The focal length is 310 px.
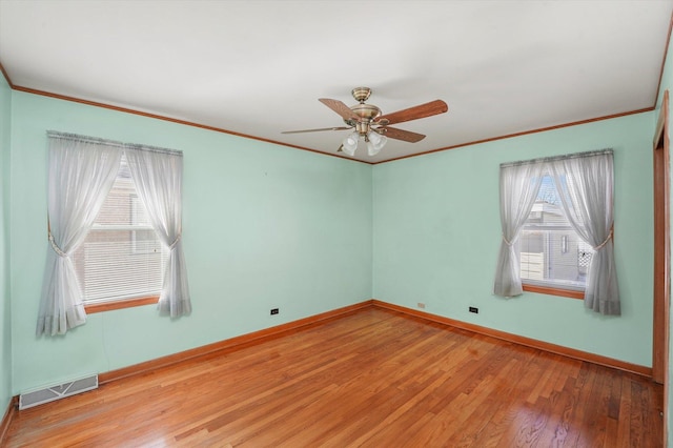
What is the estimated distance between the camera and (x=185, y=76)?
7.53 feet

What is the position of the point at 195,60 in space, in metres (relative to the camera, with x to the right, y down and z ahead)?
(-0.95, -1.10, 2.07)

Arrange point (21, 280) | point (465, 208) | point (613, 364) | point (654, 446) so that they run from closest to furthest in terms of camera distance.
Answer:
1. point (654, 446)
2. point (21, 280)
3. point (613, 364)
4. point (465, 208)

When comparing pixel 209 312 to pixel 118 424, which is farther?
pixel 209 312

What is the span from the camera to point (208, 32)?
5.79ft

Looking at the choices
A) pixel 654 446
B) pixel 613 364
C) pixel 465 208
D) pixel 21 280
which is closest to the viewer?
pixel 654 446

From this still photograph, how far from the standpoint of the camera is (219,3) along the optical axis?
60.3 inches

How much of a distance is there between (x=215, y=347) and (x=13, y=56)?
9.87 ft

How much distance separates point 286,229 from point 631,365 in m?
3.98

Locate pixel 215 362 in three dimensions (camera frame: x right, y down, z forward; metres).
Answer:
(-1.28, 1.46, 3.24)

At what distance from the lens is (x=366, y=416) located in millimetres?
2328

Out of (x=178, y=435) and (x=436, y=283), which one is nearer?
(x=178, y=435)

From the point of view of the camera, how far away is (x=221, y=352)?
11.4ft

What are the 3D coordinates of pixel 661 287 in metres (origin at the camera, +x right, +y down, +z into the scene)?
(2.96, 0.58, 2.79)

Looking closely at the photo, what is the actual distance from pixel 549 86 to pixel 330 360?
3.22m

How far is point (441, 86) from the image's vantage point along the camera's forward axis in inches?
96.0

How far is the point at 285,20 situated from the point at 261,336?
3.46 m

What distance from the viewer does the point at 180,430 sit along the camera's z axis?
85.4 inches

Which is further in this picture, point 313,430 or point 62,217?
point 62,217

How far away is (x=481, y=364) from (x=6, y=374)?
4085 millimetres

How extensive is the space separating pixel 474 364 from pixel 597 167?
237cm

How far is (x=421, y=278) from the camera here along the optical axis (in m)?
4.73

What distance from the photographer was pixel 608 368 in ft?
10.1
